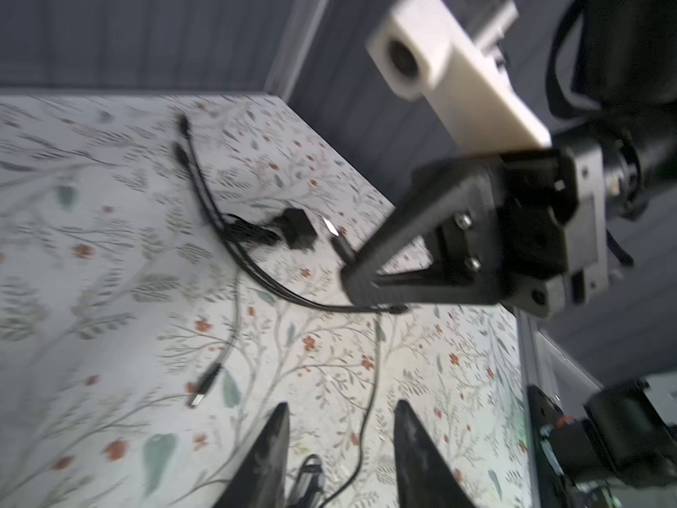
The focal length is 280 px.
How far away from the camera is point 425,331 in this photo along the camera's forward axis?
0.42 m

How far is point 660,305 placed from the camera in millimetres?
534

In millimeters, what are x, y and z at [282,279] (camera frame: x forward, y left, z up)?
(340, 66, -28)

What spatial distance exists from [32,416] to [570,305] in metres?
0.30

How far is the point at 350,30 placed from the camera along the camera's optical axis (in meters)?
0.58

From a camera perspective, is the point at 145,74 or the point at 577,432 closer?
the point at 577,432

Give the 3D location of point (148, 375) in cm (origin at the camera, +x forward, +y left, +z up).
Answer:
(21.6, 14.3, -8.5)

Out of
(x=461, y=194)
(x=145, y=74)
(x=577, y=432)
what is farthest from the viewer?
(x=145, y=74)

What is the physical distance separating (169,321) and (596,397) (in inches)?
19.68

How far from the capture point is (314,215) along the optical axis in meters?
0.45

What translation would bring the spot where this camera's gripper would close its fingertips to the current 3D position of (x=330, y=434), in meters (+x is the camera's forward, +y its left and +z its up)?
(0.166, 0.007, -0.103)

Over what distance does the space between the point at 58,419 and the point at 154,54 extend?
45.8 centimetres

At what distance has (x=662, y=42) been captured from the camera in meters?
0.12

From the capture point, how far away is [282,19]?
57.2 centimetres

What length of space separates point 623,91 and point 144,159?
0.42 metres

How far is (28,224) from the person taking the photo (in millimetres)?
234

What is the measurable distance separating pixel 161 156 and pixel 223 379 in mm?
271

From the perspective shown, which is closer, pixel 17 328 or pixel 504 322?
pixel 17 328

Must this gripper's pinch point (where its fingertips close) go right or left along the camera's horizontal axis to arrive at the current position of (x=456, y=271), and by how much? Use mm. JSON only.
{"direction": "right", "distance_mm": 63}

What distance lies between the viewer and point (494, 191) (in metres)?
0.13

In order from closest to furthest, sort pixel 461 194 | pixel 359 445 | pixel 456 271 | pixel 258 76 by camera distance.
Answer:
pixel 461 194
pixel 456 271
pixel 359 445
pixel 258 76

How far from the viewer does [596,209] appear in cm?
11.4

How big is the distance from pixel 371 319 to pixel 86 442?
28.4cm

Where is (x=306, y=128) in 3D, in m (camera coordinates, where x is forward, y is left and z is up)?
(0.636, 0.071, 0.260)

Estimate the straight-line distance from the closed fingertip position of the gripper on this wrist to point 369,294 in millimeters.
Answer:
60

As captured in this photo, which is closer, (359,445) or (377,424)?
(359,445)

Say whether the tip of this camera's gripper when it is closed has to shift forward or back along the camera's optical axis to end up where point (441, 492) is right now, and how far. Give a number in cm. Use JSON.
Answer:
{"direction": "back", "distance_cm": 3.4}
